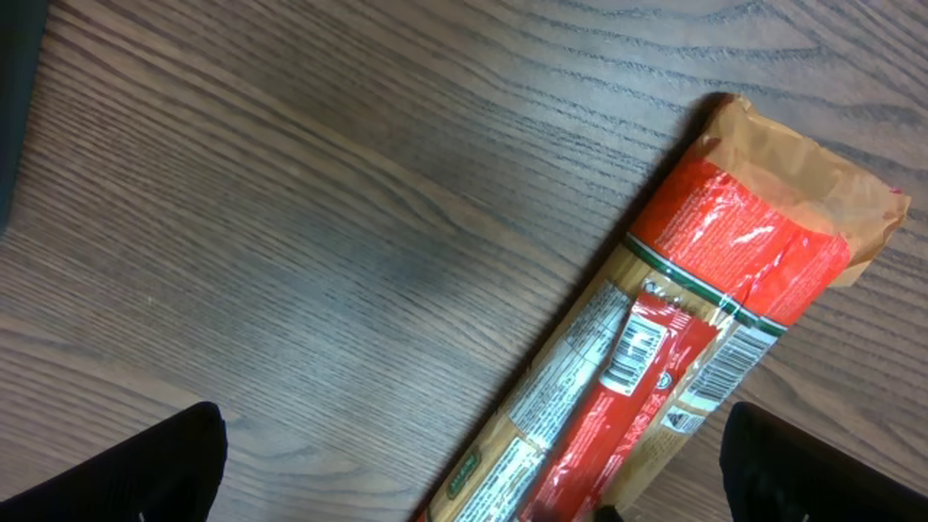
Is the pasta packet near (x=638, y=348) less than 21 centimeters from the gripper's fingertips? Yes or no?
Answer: yes
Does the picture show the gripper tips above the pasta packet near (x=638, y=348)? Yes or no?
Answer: no
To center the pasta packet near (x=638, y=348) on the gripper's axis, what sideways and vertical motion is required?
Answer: 7.0 centimeters to the right, 4.3 centimeters down
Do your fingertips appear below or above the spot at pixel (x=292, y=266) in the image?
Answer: below
